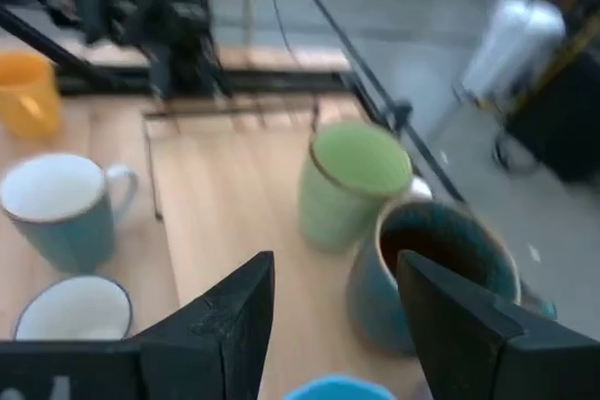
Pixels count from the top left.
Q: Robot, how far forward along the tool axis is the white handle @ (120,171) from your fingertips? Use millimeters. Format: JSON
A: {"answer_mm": 304}
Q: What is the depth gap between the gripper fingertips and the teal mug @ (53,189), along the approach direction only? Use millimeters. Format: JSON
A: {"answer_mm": 247}
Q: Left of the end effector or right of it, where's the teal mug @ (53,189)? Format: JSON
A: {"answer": "left"}
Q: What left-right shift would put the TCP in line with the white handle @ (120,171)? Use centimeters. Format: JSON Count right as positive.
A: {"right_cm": -22.6}
